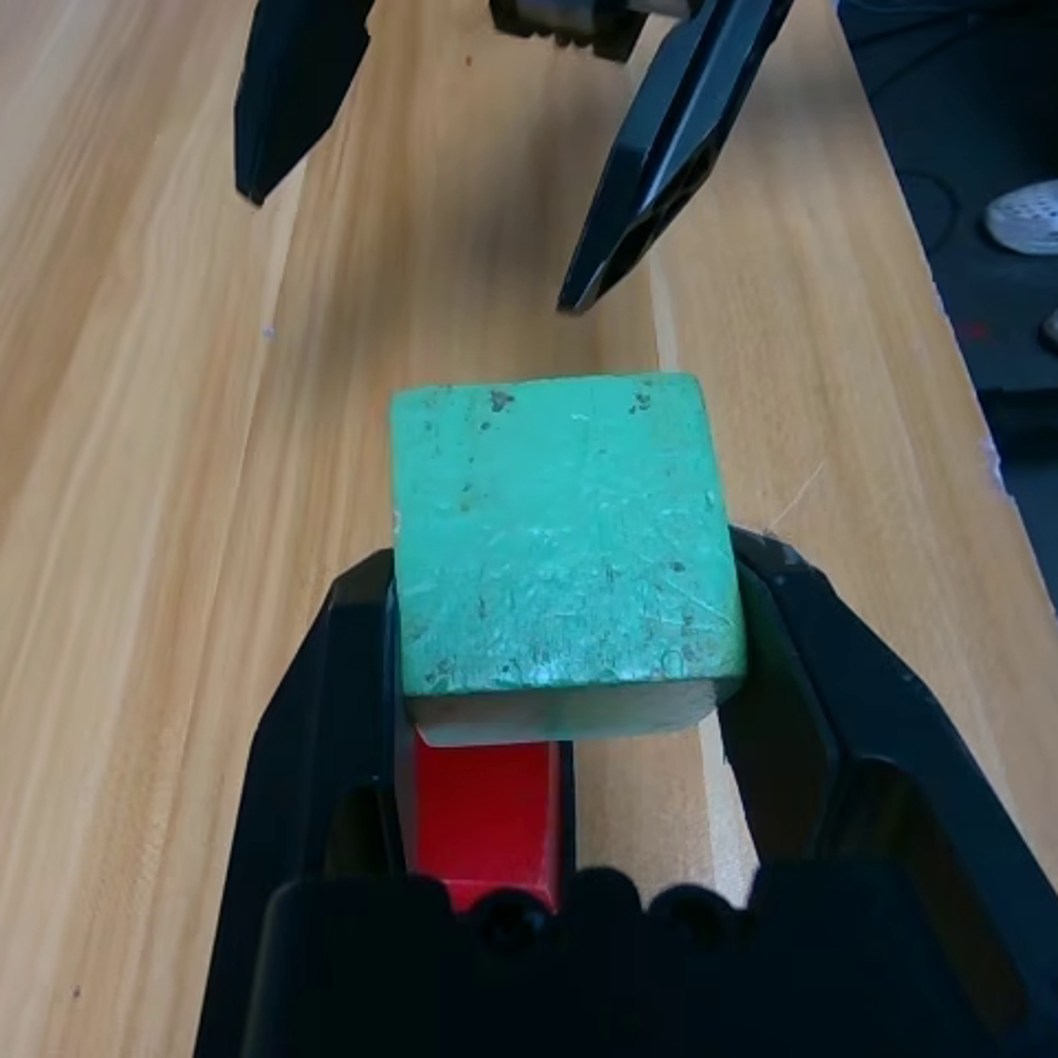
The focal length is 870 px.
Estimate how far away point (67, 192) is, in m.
0.390
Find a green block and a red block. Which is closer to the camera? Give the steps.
Green block: at (567, 574), depth ≈ 10.0 cm
Red block: at (490, 799), depth ≈ 18.1 cm
Comparison: 10.0 < 18.1
Answer: green block
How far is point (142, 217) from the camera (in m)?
0.372
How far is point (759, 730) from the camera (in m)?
0.097
